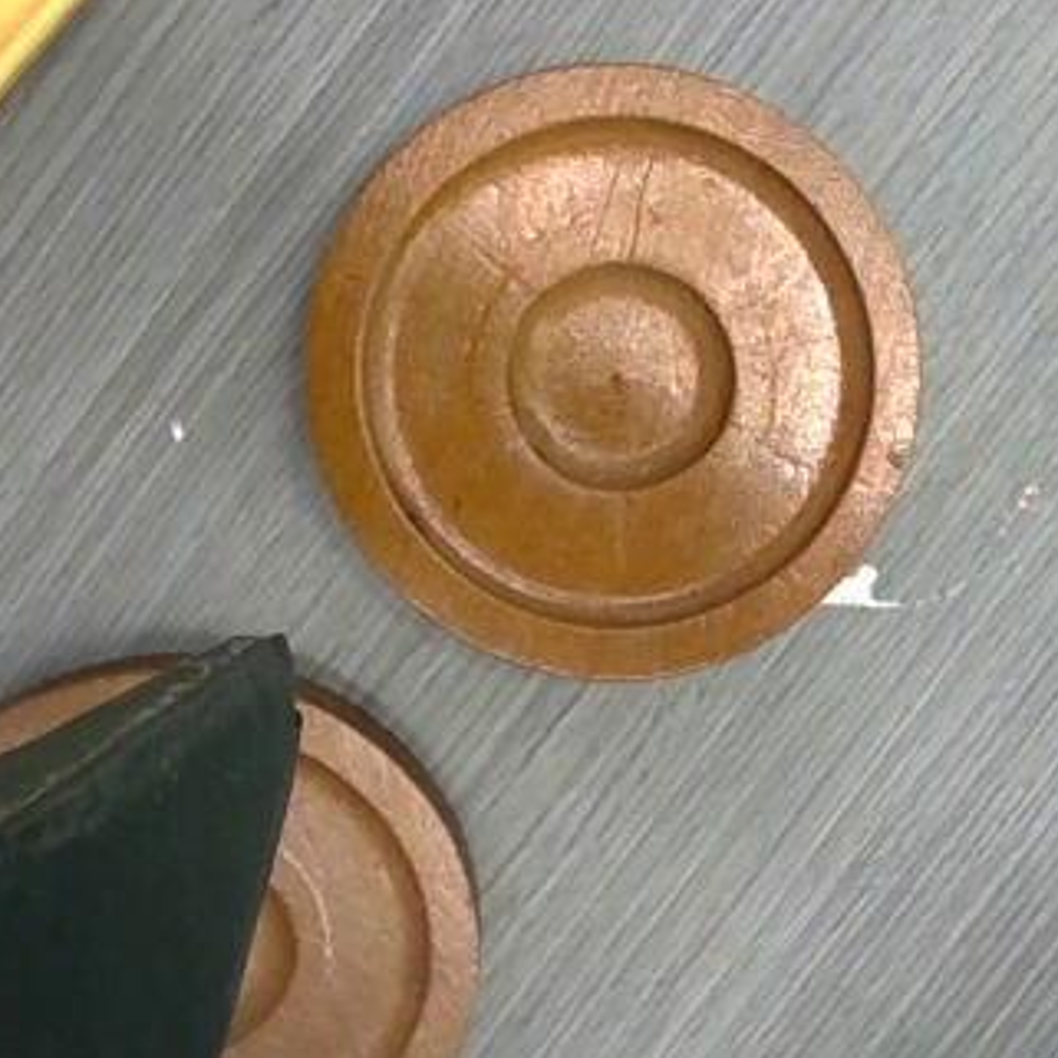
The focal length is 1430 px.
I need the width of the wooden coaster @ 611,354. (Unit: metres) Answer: About 0.109 m.
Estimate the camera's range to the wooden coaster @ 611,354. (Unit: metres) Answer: About 0.259 m.
